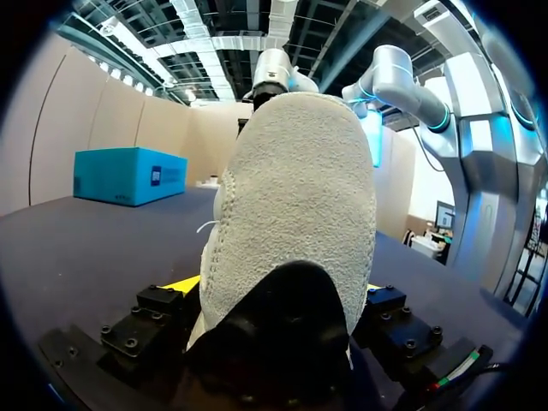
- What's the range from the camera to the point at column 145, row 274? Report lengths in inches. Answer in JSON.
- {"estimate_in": 5.1}
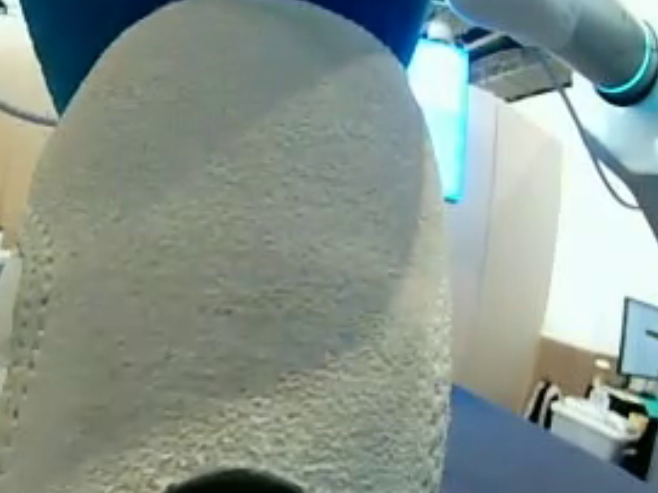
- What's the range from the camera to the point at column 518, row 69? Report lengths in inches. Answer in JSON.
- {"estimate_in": 146.7}
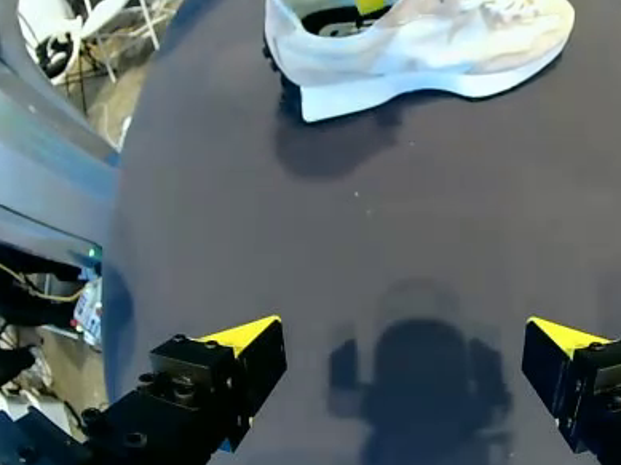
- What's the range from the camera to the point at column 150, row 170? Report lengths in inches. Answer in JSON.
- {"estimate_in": 14.0}
